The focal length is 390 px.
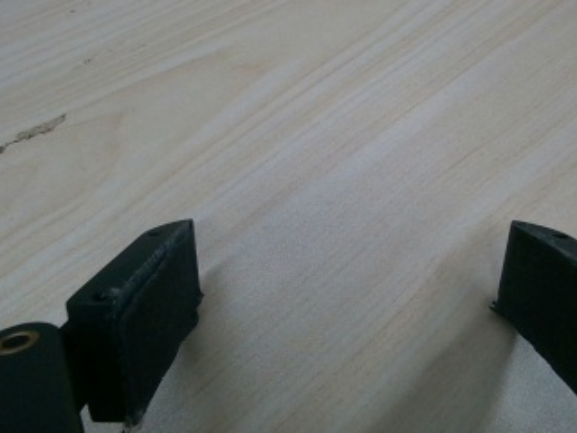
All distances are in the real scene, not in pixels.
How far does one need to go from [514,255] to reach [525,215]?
0.043 metres

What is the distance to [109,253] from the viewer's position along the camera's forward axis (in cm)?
11.9

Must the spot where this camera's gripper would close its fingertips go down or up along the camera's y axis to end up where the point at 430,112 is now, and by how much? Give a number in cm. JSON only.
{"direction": "up", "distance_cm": 4.4}

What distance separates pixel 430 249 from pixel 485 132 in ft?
0.163

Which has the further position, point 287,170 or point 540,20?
point 540,20

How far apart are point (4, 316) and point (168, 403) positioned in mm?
53

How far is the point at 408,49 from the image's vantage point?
0.489ft

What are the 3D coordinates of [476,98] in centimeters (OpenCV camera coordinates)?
(6.8, -4.3, 13.7)

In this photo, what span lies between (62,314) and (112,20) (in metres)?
0.120

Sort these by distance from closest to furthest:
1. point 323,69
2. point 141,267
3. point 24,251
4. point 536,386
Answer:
point 141,267, point 536,386, point 24,251, point 323,69

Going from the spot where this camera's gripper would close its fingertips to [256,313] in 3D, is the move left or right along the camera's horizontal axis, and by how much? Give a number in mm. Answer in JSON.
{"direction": "left", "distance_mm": 26}

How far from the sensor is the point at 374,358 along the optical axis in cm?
10.1

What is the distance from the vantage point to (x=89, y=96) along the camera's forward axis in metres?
0.147

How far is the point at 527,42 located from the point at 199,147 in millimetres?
133

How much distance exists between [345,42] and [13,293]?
0.139 metres

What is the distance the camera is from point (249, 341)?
0.105 m

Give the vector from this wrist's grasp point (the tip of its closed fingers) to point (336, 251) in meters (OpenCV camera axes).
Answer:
(-0.003, 0.003, 0.002)

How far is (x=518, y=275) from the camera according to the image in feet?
0.265

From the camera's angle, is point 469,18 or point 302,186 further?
point 469,18

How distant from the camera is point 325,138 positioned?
5.22 inches

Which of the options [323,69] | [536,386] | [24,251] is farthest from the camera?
[323,69]

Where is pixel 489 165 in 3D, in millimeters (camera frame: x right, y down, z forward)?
(66, -17, 124)

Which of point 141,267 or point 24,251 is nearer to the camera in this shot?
point 141,267

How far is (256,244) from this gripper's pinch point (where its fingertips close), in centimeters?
2.7

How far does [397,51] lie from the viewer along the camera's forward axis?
149 millimetres

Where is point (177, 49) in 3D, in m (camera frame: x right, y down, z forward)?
(-0.043, -0.065, 0.155)

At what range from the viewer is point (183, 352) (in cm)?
10.5
